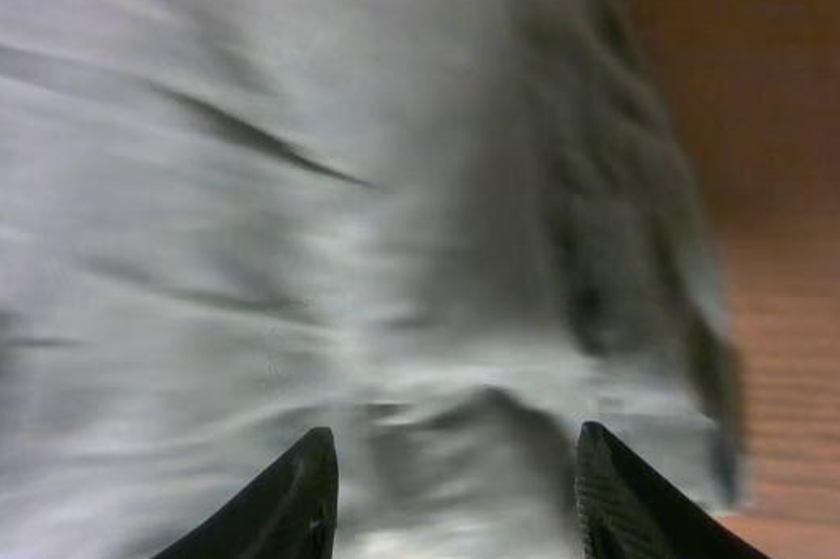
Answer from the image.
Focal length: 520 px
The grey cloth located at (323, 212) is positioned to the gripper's left.
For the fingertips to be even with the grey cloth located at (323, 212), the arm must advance 6.6 centimetres.
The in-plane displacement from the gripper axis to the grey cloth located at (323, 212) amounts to 3.6 centimetres left and 2.7 centimetres up.
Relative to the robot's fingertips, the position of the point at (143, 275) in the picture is higher.
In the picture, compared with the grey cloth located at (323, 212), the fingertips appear lower.
